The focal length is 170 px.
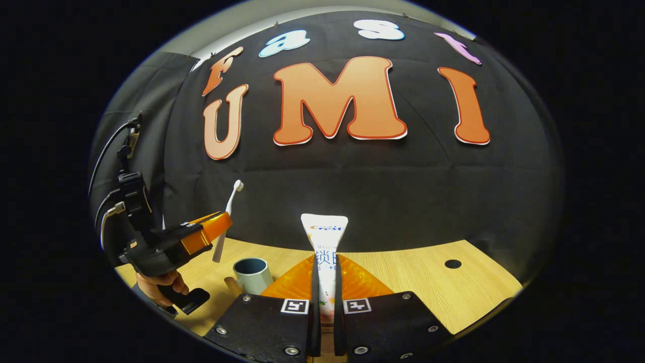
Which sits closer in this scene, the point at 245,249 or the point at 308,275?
the point at 308,275

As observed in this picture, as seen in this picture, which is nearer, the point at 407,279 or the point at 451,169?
the point at 407,279

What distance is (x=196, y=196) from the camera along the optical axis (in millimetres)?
580

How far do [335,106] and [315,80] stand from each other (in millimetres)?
117

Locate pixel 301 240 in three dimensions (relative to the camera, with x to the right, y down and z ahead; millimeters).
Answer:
(-76, 202, 495)

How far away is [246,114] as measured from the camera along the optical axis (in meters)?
0.449

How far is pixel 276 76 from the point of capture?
394 mm

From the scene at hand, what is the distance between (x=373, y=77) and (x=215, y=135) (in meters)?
0.600

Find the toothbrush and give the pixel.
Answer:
[218, 249]

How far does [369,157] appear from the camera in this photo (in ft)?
1.266

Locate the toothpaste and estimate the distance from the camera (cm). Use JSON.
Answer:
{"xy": [324, 242], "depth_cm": 14.7}

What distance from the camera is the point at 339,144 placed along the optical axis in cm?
39.7

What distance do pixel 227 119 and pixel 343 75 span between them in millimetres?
444

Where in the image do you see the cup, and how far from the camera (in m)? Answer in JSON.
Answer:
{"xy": [252, 275], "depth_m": 0.231}

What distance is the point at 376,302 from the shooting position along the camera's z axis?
0.060 meters

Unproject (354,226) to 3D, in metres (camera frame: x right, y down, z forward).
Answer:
(0.085, 0.132, 0.442)

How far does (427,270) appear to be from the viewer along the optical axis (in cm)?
29.7

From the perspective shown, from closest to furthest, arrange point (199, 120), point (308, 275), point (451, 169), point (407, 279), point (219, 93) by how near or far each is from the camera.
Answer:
1. point (308, 275)
2. point (407, 279)
3. point (451, 169)
4. point (219, 93)
5. point (199, 120)

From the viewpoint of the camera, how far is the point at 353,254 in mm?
455

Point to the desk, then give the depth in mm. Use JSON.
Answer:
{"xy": [428, 272], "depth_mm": 289}

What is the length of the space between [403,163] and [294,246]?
0.446m
